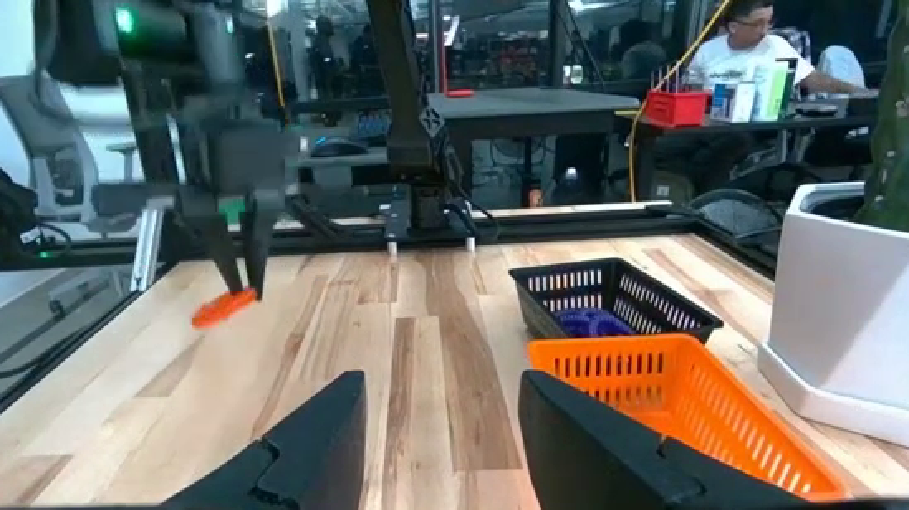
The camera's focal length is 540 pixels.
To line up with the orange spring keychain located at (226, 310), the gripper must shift left.
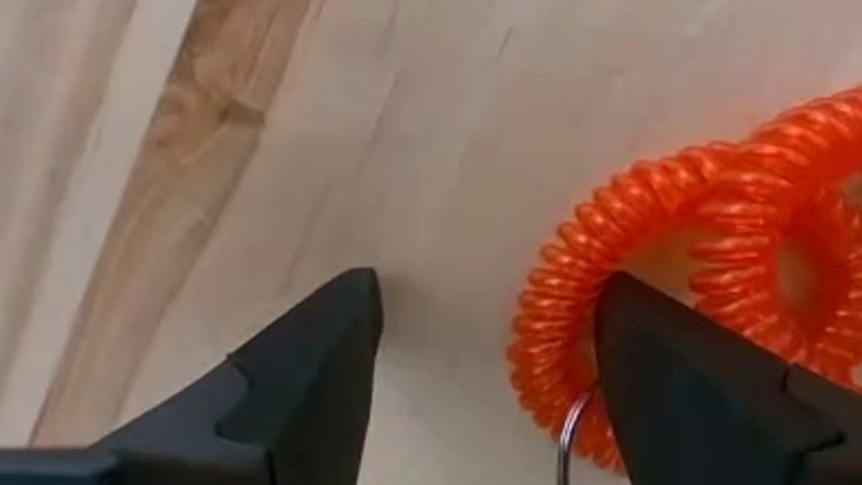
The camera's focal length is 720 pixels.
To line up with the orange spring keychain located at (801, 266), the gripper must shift right.
